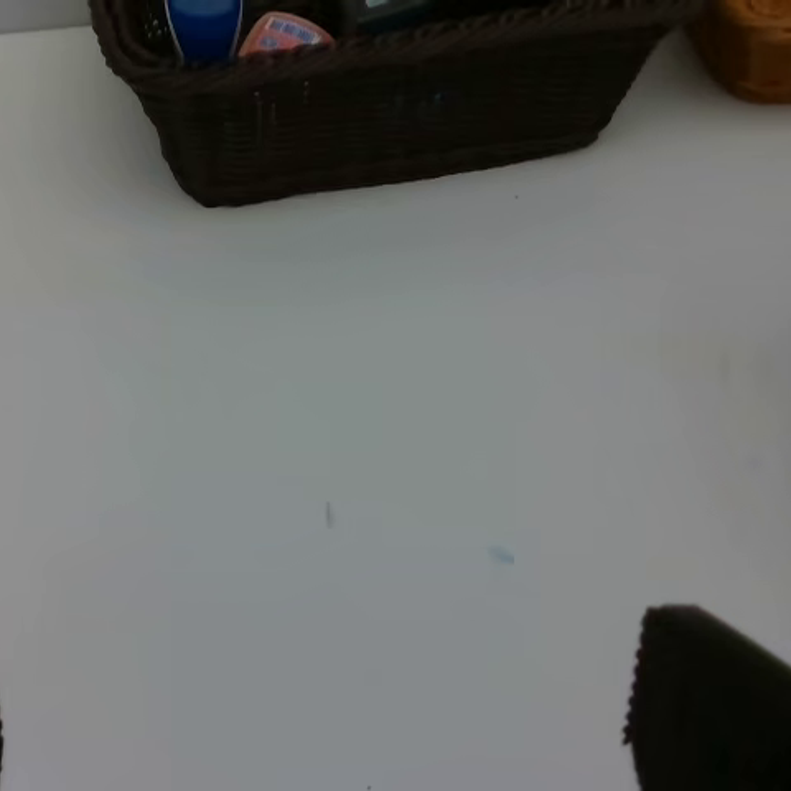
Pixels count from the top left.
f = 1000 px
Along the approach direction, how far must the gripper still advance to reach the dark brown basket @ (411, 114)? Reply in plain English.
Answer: Moving straight along its axis, the tool tip reaches the level of the dark brown basket @ (411, 114) after 0.378 metres.
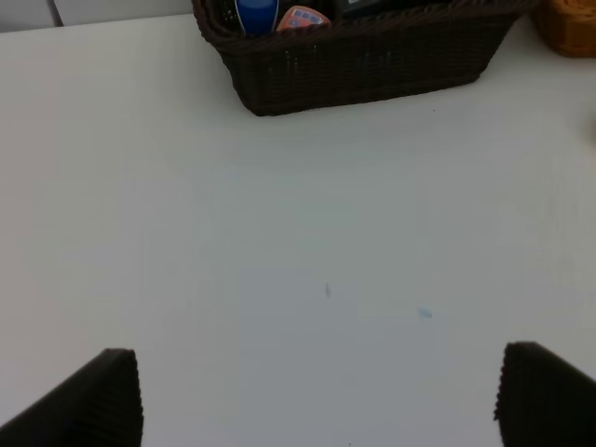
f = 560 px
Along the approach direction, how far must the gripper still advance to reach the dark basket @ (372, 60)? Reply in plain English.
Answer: Moving straight along its axis, the tool tip reaches the level of the dark basket @ (372, 60) after 0.376 metres.
